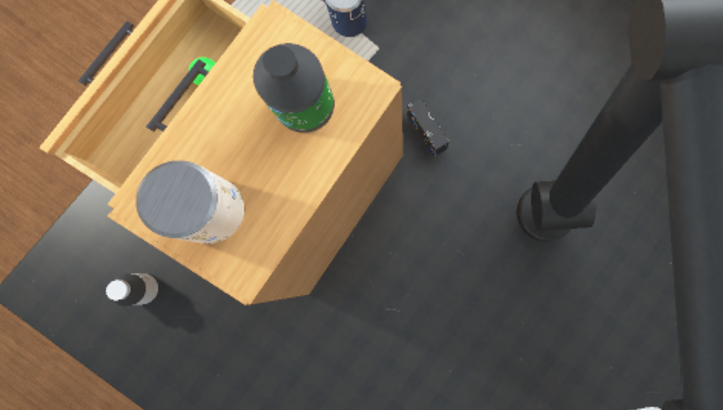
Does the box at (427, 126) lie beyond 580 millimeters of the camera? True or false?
True.
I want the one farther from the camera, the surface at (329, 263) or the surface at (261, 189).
surface at (329, 263)
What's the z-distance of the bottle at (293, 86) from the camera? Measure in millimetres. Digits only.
622
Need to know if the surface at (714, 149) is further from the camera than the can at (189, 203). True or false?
False.
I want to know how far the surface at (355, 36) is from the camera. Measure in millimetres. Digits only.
1188
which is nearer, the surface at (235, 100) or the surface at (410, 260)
surface at (235, 100)
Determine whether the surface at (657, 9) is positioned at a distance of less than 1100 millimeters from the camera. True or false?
True.
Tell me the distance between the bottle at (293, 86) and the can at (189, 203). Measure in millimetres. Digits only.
147
